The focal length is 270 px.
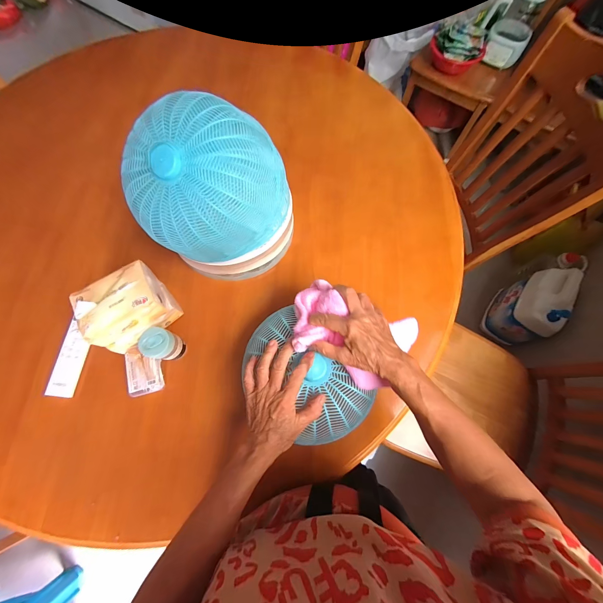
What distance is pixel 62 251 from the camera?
1.832ft

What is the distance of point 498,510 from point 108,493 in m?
0.54

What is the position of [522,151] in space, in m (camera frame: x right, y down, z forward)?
(0.592, -0.402, 0.726)

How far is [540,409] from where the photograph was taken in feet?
2.50

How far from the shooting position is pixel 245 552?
0.28 metres

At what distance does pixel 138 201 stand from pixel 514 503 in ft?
1.83

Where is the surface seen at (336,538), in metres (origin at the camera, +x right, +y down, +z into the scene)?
(0.035, 0.236, 0.271)

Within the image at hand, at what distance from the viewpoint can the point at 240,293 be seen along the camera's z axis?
53.2cm

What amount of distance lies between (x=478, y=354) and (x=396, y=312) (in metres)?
0.45

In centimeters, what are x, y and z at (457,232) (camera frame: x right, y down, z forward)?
(33.4, -14.9, 58.1)

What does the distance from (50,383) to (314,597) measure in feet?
1.71

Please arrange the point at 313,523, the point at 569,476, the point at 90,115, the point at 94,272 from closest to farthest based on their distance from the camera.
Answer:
the point at 313,523, the point at 94,272, the point at 569,476, the point at 90,115

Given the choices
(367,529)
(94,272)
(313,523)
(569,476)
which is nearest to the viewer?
(367,529)

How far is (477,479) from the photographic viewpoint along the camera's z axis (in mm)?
283

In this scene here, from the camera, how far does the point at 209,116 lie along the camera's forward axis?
14.09 inches

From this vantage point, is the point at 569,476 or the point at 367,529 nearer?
the point at 367,529

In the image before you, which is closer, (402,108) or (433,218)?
(433,218)

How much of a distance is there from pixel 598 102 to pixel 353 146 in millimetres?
495

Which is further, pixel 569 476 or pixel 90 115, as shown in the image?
pixel 90 115

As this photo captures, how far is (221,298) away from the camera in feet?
1.74

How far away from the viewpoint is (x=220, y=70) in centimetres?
74.3

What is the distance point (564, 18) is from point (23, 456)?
4.361 feet

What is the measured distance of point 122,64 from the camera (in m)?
0.77
